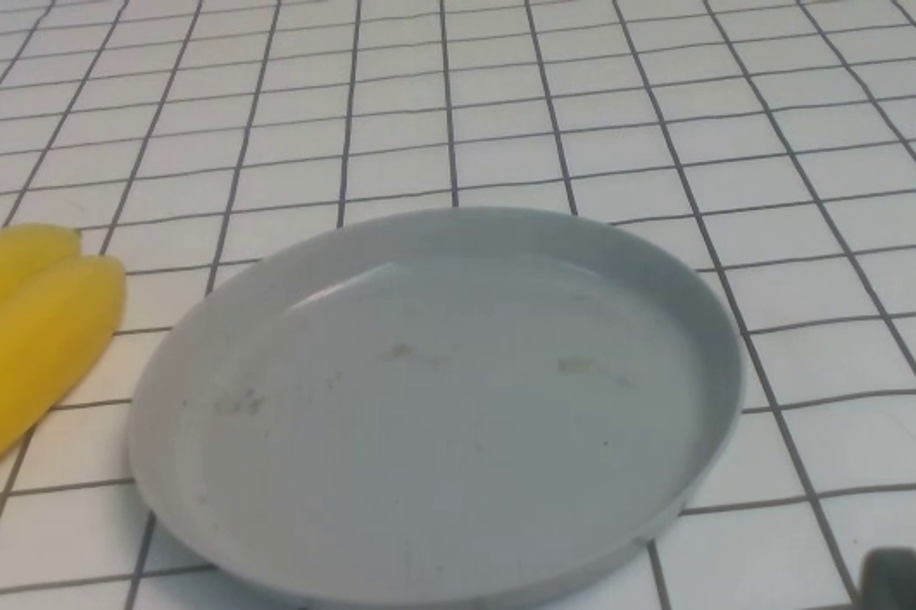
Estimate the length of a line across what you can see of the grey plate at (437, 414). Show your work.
Real size ≈ 18.6 cm
Edge pixels: (132, 458), (742, 371)
Size in the image = √((742 − 132)² + (458 − 371)²) = 616 px
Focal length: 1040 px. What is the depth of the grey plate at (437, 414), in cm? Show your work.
Depth = focal length × real size / size in the image = 1040 × 18.6 / 616 = 31.4 cm
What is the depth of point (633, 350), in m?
0.356
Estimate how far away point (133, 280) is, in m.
0.418
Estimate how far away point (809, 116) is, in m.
0.487
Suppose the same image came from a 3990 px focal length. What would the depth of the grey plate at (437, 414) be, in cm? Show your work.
Depth = focal length × real size / size in the image = 3990 × 18.6 / 616 = 120.5 cm
